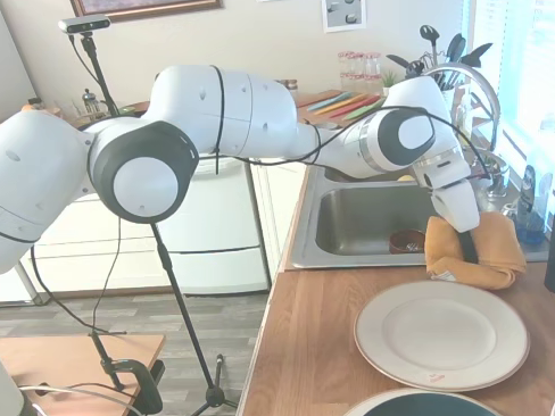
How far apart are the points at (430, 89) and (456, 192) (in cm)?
17.3
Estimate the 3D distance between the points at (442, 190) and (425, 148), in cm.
7.2
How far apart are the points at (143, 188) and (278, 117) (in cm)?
19.8
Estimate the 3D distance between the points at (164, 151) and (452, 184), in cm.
44.6
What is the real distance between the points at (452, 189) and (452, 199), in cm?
1.7
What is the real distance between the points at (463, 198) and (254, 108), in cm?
35.4
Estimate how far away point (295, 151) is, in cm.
70.8
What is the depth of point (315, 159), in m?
0.747
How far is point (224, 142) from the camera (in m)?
0.571
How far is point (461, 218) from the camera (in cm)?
70.4
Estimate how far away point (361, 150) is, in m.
0.717
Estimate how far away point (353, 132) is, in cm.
74.0
